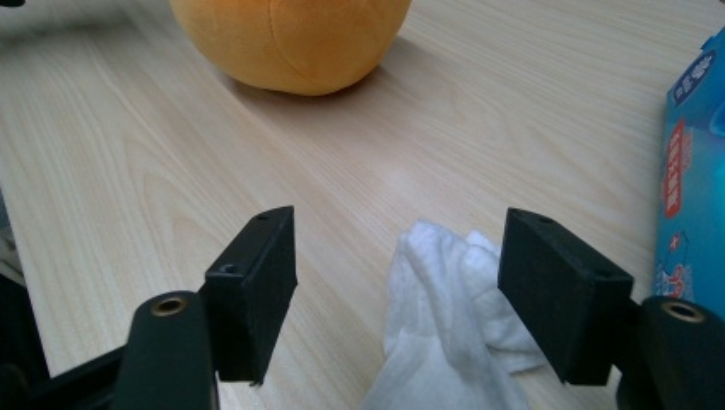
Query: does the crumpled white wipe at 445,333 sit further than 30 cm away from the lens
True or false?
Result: False
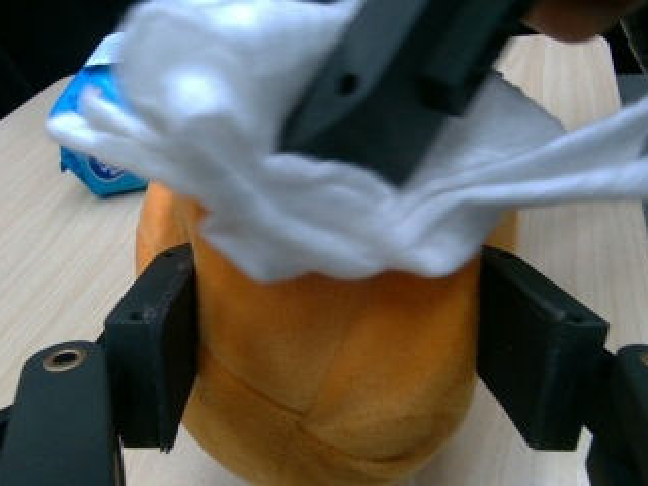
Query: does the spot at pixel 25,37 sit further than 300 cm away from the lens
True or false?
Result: False
